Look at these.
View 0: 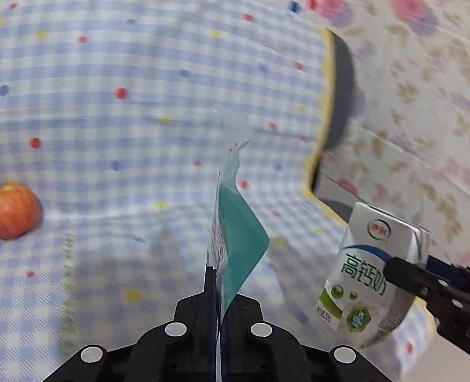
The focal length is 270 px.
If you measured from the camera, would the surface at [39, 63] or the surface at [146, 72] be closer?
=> Looks like the surface at [39, 63].
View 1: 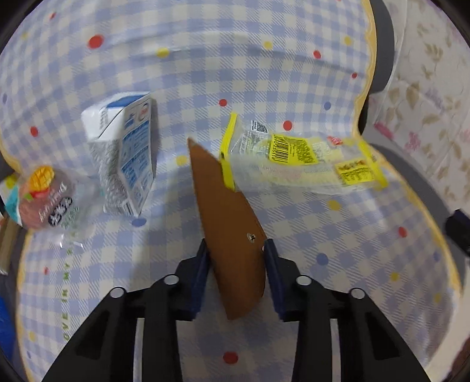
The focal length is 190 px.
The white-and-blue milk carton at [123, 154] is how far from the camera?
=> It's about 12.8 cm away.
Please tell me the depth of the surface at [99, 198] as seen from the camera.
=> Looks like 16.7 cm.
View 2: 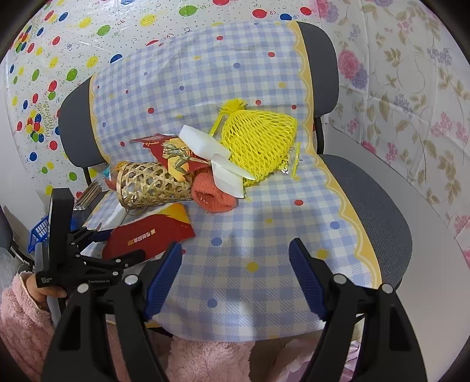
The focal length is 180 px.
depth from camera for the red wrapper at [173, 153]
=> It's about 29.4 cm away.
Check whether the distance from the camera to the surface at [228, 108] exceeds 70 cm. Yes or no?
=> No.
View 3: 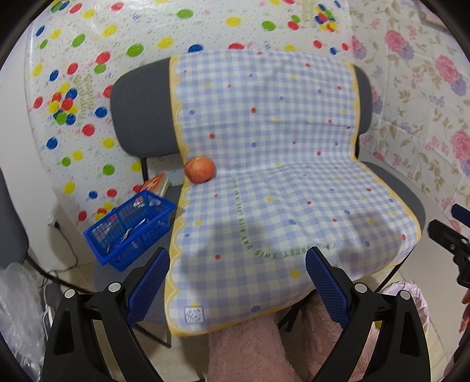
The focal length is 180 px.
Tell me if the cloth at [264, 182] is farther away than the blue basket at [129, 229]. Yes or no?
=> Yes.
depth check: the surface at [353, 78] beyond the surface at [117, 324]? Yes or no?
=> Yes.
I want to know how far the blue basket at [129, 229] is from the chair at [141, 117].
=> Looks like 28.9 cm.
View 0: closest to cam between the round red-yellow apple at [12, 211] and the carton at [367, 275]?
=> The carton is closer.
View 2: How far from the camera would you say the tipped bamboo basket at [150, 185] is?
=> 26.8 cm from the camera.
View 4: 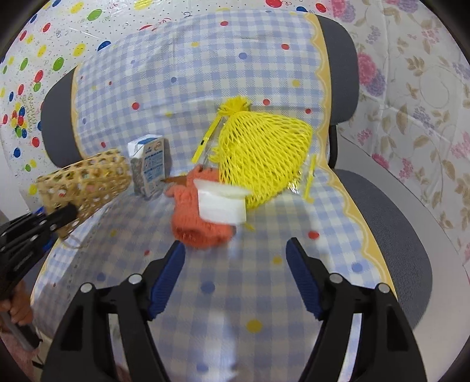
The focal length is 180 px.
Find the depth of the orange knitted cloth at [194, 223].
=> The depth is 19.8 cm.
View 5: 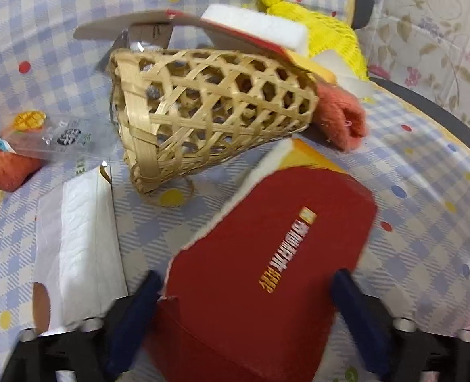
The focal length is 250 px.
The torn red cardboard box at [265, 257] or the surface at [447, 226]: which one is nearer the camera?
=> The torn red cardboard box at [265, 257].
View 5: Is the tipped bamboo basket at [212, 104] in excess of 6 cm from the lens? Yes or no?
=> Yes.
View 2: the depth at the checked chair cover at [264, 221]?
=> Around 26.3 cm.
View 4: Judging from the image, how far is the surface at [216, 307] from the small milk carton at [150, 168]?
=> Roughly 26.5 cm in a straight line.
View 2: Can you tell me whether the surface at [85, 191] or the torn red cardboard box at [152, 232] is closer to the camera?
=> The torn red cardboard box at [152, 232], by the look of it.
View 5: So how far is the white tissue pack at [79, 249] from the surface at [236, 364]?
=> Approximately 11.0 cm.
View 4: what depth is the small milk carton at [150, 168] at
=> Approximately 30.9 cm.
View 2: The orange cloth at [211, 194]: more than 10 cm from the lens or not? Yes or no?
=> Yes.
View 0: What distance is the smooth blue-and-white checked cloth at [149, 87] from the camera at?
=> Close to 31.7 cm.
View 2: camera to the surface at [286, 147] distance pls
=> I'd say 32.6 cm.
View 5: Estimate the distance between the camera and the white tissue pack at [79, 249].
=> Depth: 12.6 cm.
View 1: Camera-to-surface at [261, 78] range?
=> It's roughly 18.7 cm from the lens.
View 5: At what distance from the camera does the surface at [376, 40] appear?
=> That's 49.6 cm.
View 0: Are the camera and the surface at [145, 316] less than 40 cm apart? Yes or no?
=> Yes.
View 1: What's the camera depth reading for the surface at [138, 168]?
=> Around 16.2 cm.
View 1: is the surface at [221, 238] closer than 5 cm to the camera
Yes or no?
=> No.
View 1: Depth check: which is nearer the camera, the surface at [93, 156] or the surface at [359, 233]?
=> The surface at [93, 156] is nearer the lens.
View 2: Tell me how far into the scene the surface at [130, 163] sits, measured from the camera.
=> 28.5 cm.
